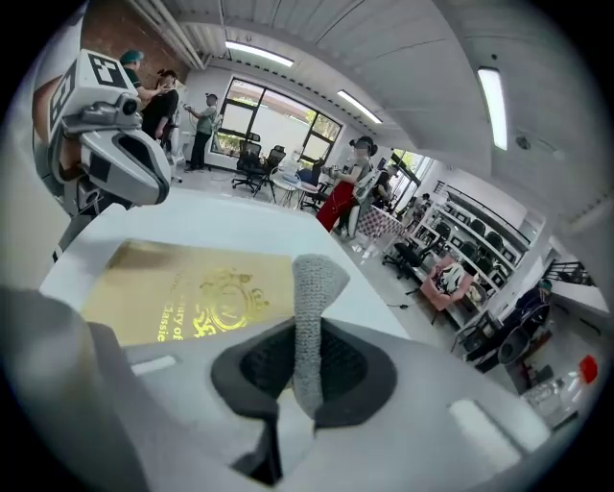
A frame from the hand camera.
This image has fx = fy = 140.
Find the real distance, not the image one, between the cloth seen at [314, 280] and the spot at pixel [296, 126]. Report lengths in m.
4.970 m
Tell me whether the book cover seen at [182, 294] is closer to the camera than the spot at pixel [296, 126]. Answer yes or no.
yes
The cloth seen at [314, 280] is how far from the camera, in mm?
96 mm
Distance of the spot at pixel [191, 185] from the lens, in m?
2.223 m
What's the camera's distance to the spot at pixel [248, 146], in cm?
272.1 cm
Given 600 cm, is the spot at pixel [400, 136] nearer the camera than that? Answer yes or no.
yes
